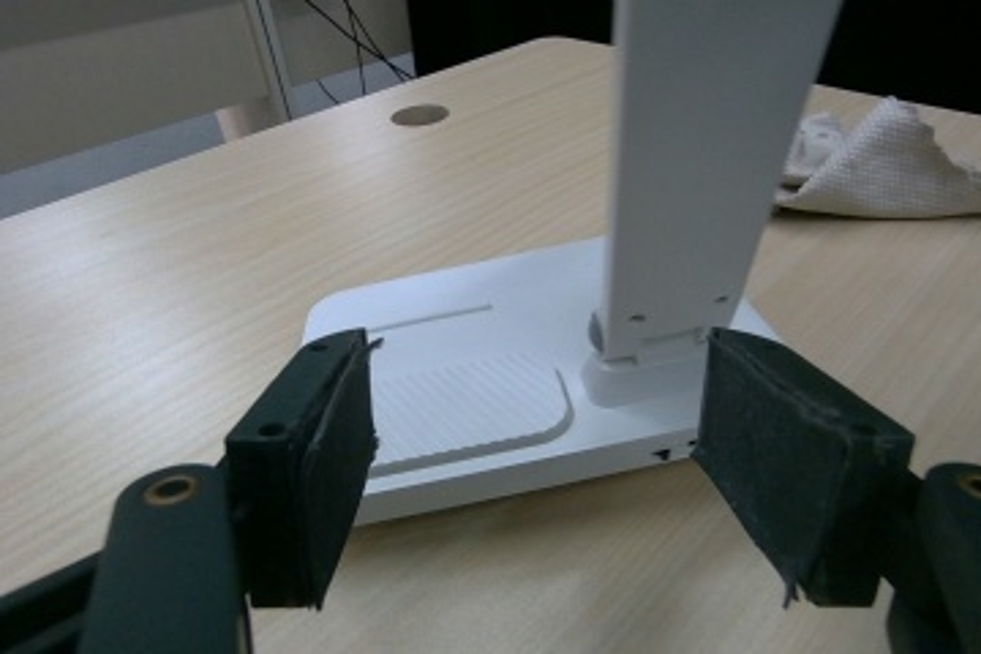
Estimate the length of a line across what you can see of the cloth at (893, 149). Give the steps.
Actual size ≈ 6.2 cm
Edge pixels: (893, 99), (893, 219)
Size in pixels = 219 - 99 = 120 px
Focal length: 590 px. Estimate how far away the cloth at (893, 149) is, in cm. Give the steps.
Depth = focal length × actual size / size in pixels = 590 × 6.2 / 120 = 30.5 cm
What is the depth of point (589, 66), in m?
0.574
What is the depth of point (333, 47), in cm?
162.7
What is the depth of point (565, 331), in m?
0.231
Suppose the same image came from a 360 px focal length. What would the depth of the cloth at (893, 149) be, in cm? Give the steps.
Depth = focal length × actual size / size in pixels = 360 × 6.2 / 120 = 18.6 cm
